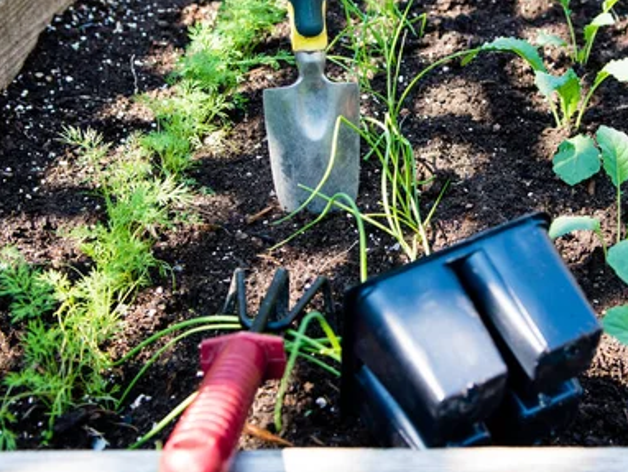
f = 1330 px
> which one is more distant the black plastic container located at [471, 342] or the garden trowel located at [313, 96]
the garden trowel
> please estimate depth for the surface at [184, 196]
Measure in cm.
100.9cm
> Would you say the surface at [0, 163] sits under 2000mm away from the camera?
yes
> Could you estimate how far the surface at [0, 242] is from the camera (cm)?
96.5cm
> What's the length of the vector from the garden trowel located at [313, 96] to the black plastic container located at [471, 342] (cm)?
30.9cm
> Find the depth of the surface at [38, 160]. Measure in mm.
1060mm
